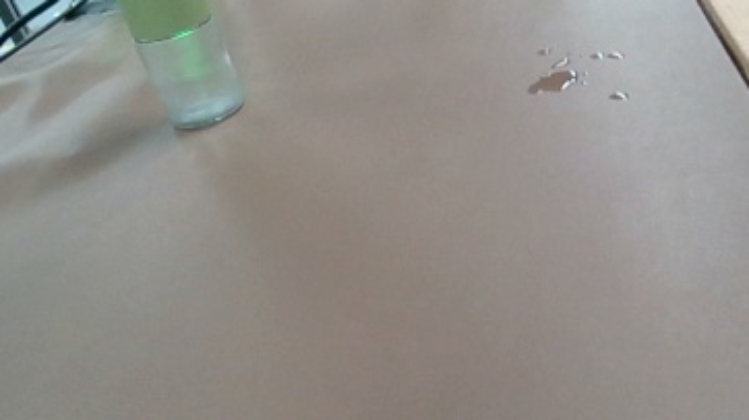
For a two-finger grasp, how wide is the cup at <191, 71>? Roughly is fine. 7 centimetres
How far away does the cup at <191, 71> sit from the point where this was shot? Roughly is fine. 68 centimetres
